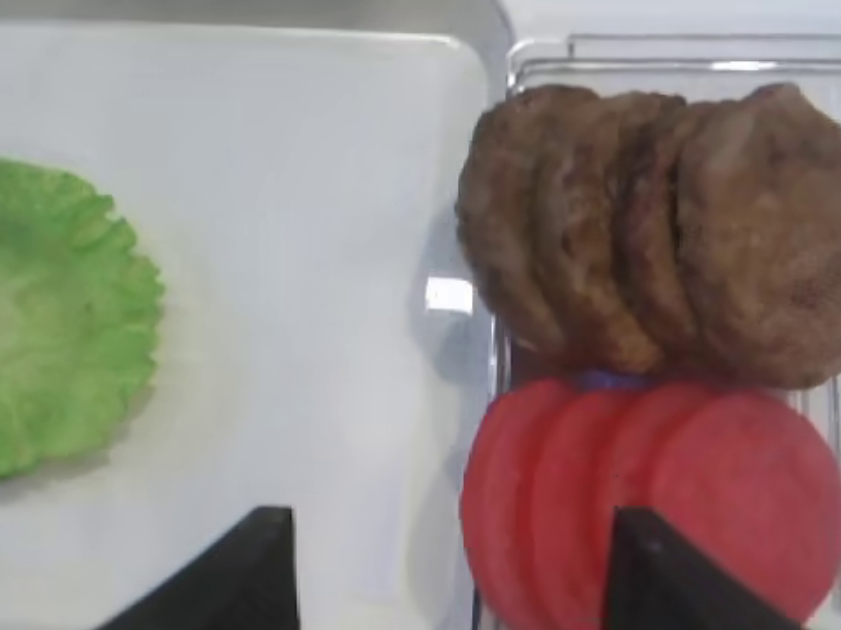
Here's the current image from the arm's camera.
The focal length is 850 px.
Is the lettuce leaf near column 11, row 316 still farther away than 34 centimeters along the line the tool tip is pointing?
nope
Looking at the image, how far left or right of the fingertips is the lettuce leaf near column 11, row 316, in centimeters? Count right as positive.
-15.0
